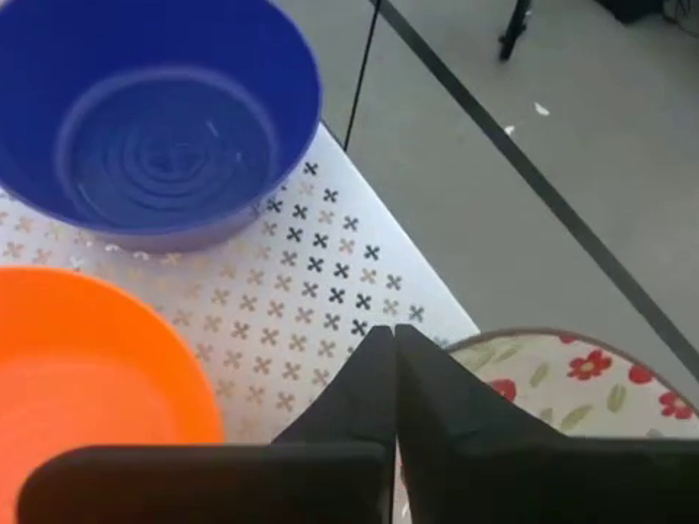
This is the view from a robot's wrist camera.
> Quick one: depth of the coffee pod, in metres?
There isn't a coffee pod in this view.
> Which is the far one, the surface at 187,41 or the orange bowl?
the surface at 187,41
